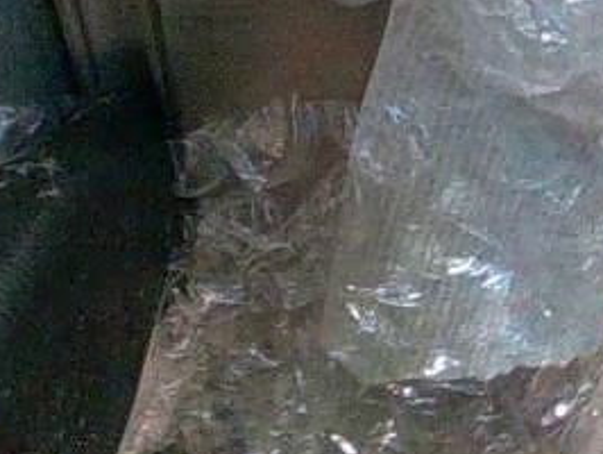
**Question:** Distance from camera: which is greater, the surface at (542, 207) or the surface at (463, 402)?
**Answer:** The surface at (463, 402)

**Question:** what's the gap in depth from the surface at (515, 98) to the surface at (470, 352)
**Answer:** About 2.3 cm

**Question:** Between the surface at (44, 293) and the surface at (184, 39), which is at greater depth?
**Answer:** The surface at (184, 39)

